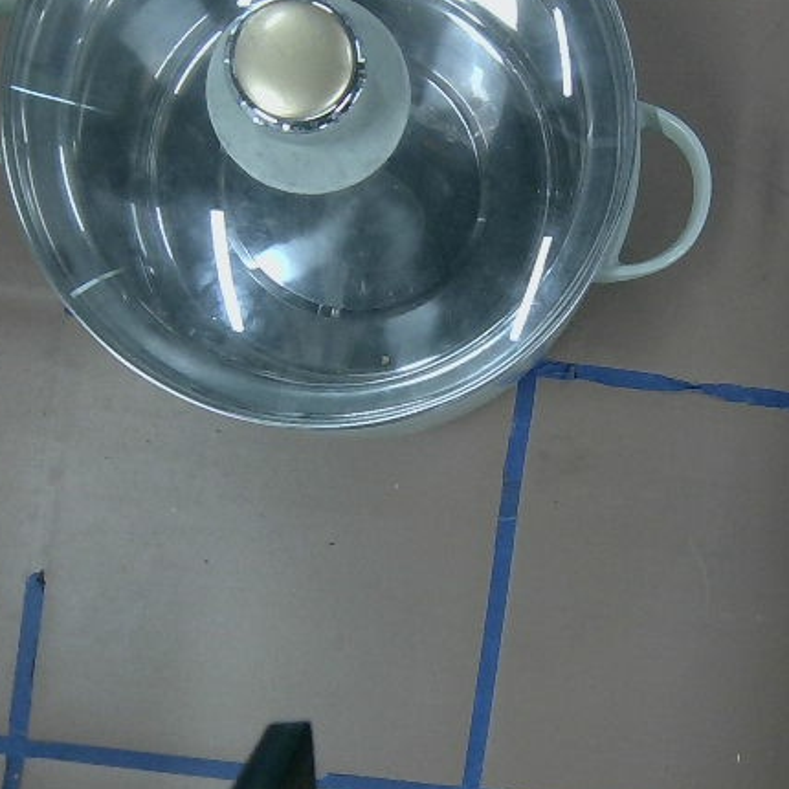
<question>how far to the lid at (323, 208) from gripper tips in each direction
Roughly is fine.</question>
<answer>Left: 10 centimetres / up: 14 centimetres / forward: 27 centimetres.</answer>
